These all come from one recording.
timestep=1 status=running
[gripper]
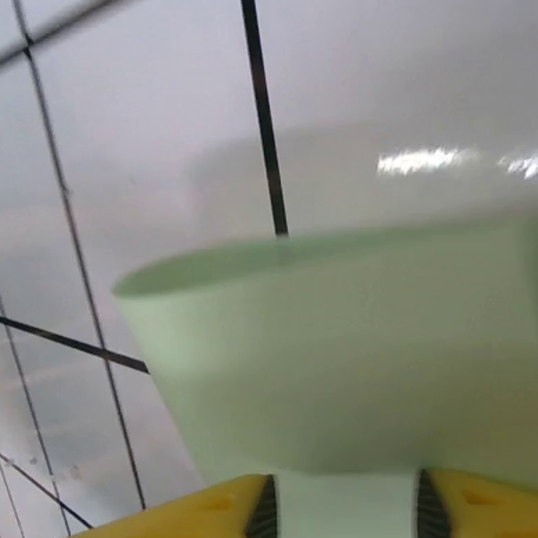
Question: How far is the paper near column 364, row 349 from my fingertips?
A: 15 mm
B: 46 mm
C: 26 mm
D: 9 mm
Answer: C

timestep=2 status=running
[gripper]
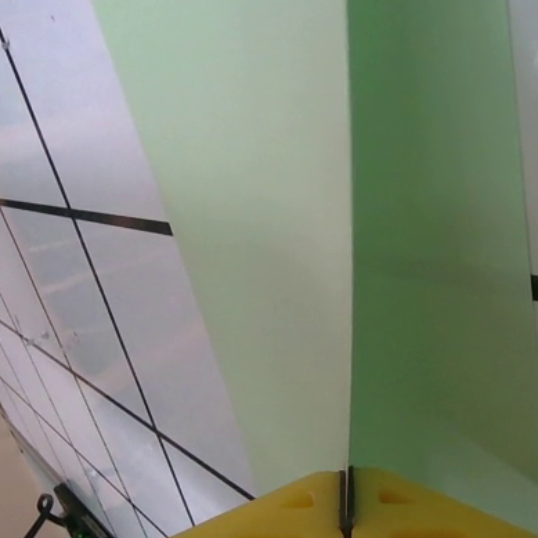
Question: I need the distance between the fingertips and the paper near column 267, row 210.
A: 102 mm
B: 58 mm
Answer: B

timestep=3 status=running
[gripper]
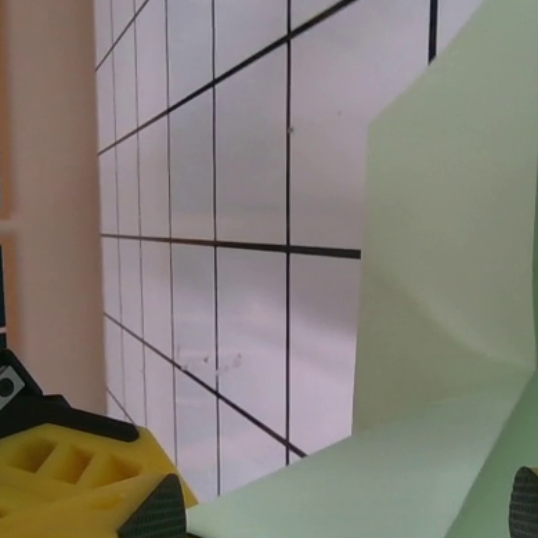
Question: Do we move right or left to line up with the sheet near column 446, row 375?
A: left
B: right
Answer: B

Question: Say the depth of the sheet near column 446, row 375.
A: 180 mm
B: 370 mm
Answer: A

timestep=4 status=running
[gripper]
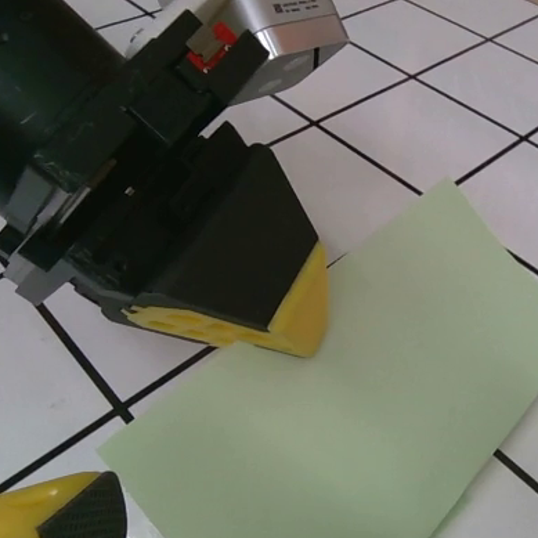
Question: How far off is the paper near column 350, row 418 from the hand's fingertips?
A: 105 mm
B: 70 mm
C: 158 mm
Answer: A

